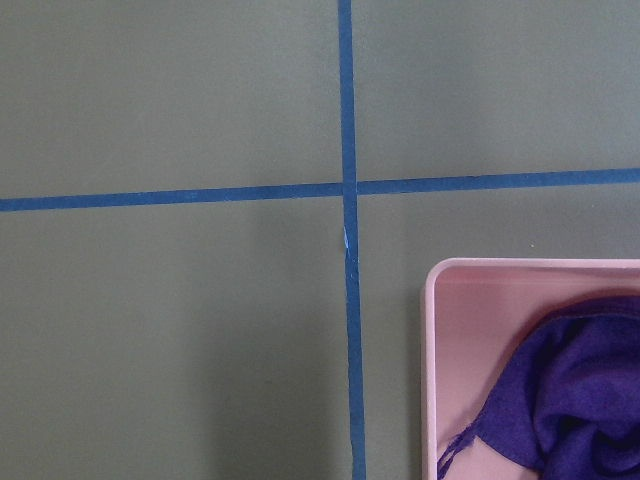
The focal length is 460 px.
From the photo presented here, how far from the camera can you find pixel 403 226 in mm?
337

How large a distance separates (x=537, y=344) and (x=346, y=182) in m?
0.173

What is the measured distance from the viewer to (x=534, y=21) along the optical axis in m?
0.342

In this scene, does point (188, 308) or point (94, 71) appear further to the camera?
point (94, 71)

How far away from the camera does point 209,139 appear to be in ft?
1.167

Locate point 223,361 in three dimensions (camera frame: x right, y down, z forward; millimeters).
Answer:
(-72, 90, 339)

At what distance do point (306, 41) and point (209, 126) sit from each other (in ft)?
0.326

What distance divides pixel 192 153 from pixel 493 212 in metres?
0.229

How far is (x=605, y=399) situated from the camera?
27.5 centimetres

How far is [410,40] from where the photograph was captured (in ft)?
1.144

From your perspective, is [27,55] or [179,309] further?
[27,55]

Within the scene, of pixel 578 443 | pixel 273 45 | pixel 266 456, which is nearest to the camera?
pixel 578 443

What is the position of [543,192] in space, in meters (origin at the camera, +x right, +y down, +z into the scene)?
(0.159, -0.033, 0.330)

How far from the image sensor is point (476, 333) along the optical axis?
322mm

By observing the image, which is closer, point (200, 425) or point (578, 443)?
point (578, 443)

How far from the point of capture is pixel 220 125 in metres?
0.356

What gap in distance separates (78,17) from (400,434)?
16.12 inches

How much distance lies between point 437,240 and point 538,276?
72mm

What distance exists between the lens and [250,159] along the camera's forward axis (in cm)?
35.1

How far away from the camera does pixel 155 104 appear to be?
36.2 cm

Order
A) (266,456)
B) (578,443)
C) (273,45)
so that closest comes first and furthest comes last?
(578,443)
(266,456)
(273,45)

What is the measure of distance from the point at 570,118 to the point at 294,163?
0.203 meters

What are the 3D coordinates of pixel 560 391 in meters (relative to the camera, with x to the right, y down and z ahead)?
(0.147, 0.094, 0.284)
